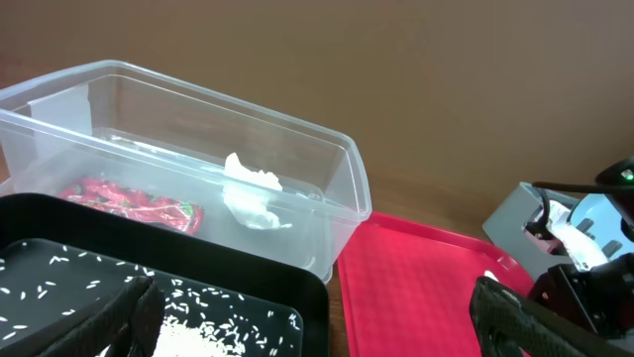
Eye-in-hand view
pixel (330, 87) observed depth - 574 mm
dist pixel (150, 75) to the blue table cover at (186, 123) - blue table cover not visible
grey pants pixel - can't see any grey pants
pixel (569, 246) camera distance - 329 mm
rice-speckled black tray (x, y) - (213, 270)
